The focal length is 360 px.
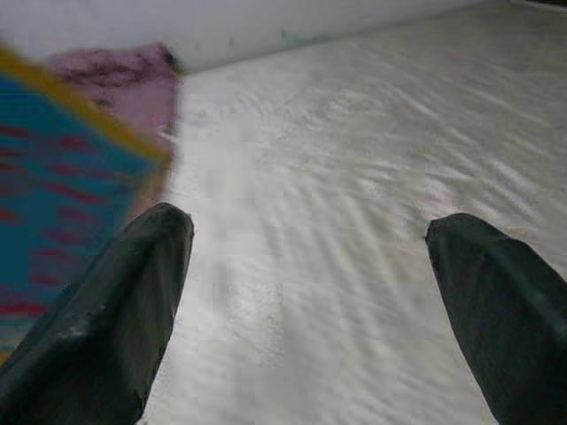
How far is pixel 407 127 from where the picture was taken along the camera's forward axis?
74.5 cm

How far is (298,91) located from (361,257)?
62.2 cm

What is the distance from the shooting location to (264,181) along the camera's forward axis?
0.678m

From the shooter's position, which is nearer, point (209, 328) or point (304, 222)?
point (209, 328)

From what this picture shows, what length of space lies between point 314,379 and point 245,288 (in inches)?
6.15

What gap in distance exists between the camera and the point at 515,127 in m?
0.682

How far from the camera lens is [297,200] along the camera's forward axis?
2.025 feet

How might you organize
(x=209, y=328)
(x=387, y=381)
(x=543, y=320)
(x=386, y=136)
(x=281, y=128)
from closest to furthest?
(x=543, y=320) → (x=387, y=381) → (x=209, y=328) → (x=386, y=136) → (x=281, y=128)

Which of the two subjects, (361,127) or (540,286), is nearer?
(540,286)

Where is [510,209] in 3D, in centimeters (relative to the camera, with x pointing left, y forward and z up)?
(-33.1, 52.0, -0.1)

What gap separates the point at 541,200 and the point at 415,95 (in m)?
0.423

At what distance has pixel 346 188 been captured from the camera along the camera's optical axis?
2.036 feet

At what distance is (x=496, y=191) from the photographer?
55.2 cm

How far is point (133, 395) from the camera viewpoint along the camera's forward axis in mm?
69

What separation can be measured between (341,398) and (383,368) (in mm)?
54

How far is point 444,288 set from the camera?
0.096 m

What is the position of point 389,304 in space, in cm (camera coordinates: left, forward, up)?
(-12.9, 43.4, -11.6)

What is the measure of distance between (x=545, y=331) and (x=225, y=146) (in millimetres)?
785

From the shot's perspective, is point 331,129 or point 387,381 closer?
point 387,381

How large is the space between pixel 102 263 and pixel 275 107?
0.902m

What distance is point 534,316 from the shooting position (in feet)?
0.204

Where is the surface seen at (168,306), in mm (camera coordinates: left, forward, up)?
(27, 85, -23)

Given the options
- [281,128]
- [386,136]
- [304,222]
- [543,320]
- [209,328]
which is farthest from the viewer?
[281,128]
